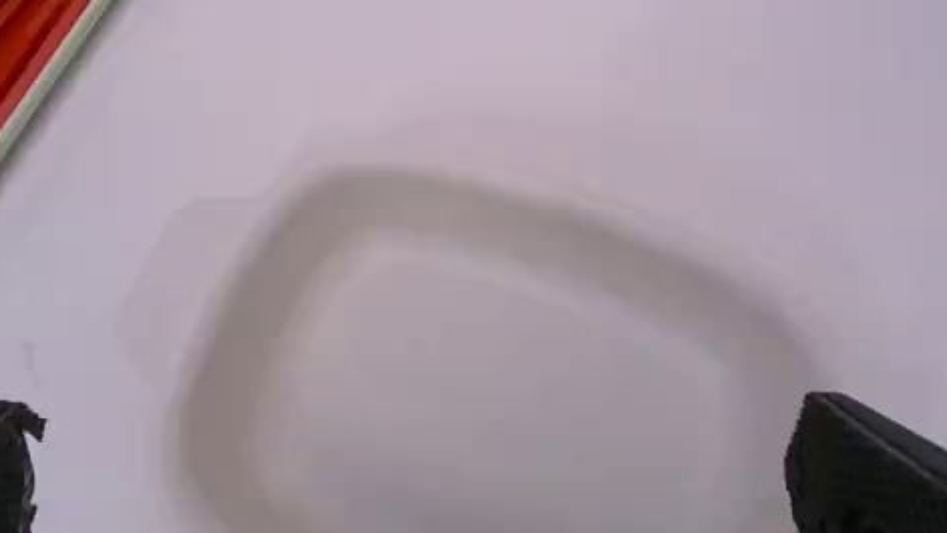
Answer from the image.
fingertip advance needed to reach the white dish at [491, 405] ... 0.132 m
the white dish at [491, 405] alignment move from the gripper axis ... 0.026 m right / 0.120 m down
